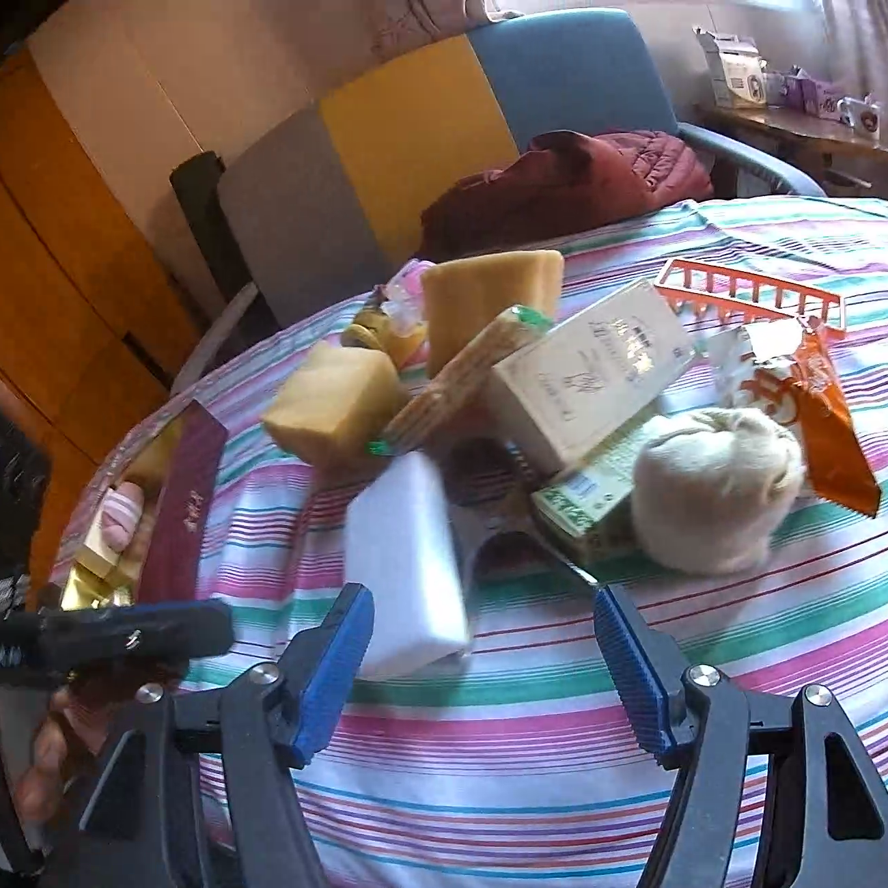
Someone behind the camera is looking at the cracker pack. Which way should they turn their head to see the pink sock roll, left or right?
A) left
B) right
A)

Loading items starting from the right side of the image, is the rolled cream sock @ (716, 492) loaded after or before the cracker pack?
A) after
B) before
B)

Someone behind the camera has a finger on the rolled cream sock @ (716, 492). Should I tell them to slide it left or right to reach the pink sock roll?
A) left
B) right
A)

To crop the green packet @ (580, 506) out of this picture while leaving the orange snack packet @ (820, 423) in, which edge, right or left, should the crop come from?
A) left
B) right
A)

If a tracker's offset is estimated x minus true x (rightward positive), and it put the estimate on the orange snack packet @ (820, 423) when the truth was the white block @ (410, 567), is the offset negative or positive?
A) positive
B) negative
A)

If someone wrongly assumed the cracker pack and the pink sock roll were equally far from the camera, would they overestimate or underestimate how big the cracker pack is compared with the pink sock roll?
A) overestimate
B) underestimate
A)

